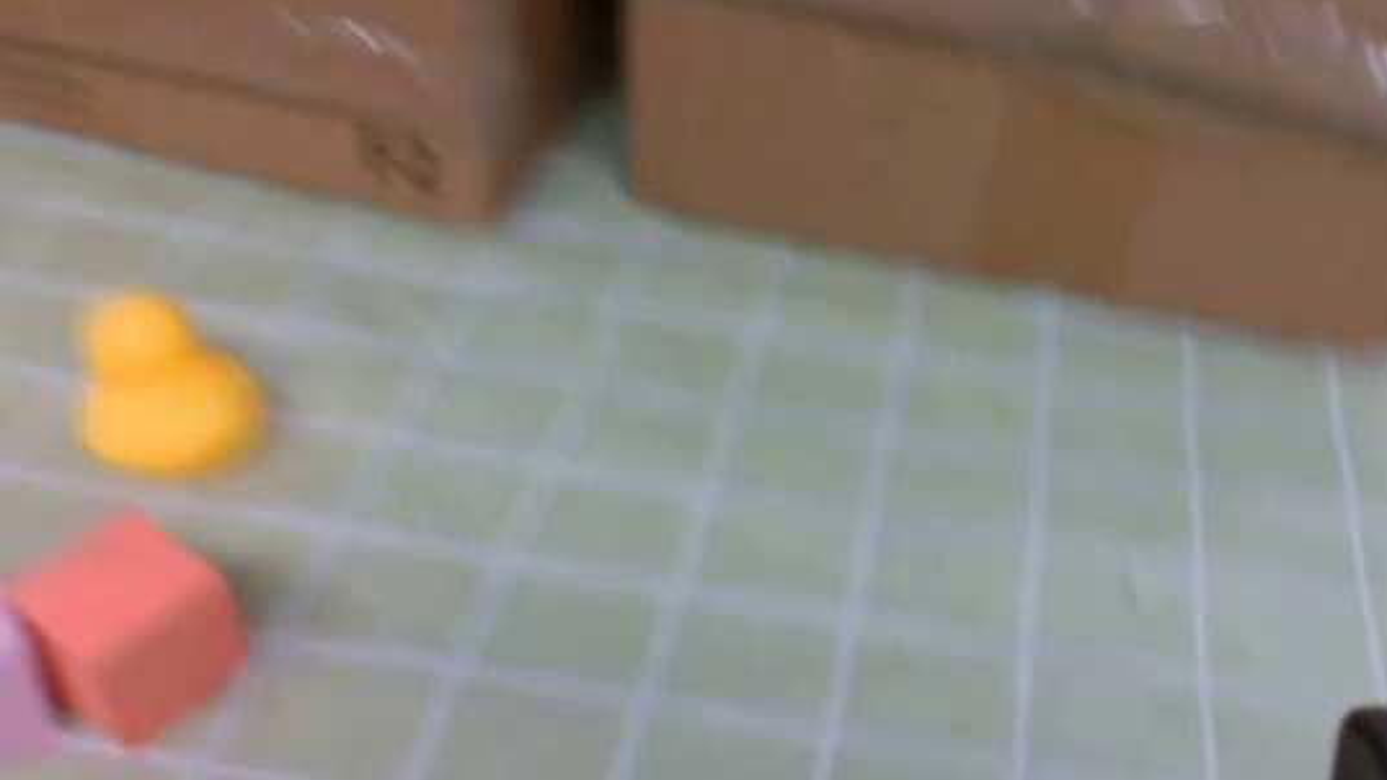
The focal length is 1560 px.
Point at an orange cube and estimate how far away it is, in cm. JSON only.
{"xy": [130, 621], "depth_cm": 35.6}
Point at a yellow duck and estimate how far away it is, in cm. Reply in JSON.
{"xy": [161, 393], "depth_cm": 43.2}
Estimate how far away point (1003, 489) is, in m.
0.47
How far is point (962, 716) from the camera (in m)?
0.41
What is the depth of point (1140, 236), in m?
0.52
